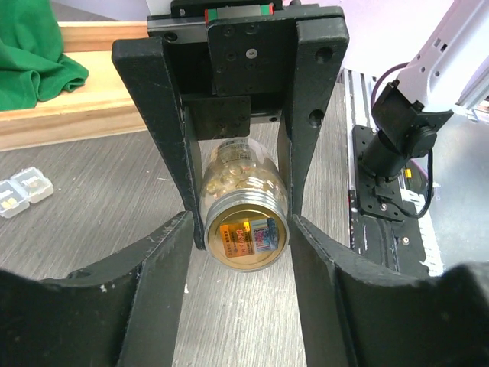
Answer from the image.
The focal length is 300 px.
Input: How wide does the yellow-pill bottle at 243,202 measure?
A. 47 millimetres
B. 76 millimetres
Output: A
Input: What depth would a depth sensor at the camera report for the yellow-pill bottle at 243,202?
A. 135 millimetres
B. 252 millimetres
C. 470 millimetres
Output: A
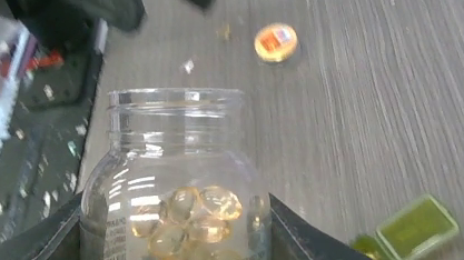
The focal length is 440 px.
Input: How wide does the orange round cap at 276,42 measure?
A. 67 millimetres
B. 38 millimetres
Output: B
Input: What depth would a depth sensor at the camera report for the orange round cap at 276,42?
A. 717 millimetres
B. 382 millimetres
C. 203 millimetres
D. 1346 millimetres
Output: B
